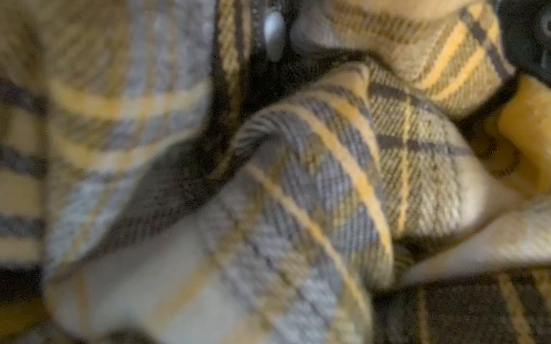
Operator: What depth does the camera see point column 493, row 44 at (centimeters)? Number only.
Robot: 5.8
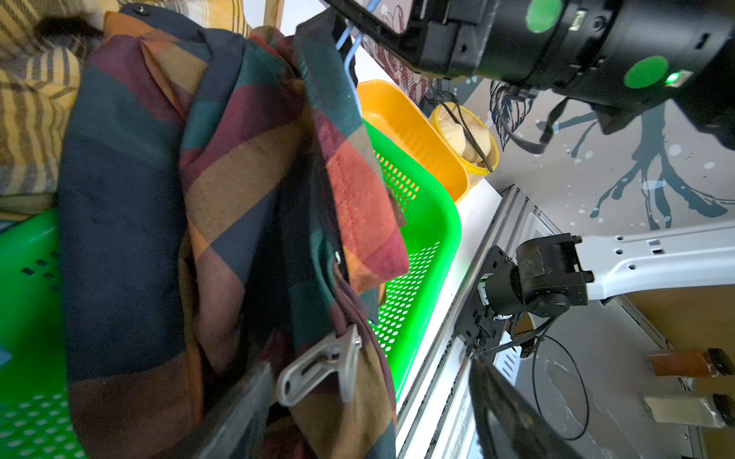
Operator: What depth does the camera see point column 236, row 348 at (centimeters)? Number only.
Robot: 18.3
